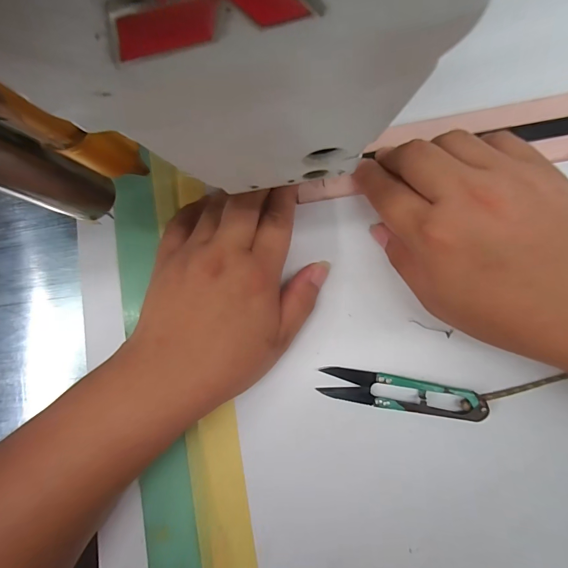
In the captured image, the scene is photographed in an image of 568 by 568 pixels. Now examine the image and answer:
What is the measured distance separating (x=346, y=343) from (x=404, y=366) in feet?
0.137

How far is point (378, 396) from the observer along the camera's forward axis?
24.1 cm

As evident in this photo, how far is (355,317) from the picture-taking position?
0.810ft

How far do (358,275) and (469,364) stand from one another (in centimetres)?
9.3

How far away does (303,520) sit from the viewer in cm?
25.2

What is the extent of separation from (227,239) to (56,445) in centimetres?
15.4

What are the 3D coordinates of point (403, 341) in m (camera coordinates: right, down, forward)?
(0.081, 0.039, 0.243)

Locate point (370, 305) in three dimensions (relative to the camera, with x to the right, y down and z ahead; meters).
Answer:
(0.060, 0.015, 0.246)

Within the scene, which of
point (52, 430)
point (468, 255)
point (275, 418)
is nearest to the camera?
point (468, 255)

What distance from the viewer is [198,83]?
130 millimetres

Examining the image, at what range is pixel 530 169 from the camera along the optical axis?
0.582 ft

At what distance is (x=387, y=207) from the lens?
0.207m

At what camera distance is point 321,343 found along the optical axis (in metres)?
0.251

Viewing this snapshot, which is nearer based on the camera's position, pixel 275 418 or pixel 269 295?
pixel 269 295

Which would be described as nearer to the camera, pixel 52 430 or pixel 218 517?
pixel 52 430

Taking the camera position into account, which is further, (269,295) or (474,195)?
(269,295)

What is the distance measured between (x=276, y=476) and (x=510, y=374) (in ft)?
0.565

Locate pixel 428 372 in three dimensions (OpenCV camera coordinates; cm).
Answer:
(9.7, 5.9, 24.0)

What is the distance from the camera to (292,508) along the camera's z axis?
254 mm

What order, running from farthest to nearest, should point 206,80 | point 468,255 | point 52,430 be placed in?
point 52,430 > point 468,255 > point 206,80

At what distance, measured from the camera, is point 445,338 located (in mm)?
239

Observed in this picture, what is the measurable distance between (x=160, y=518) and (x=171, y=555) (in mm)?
27

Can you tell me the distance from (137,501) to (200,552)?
0.191ft
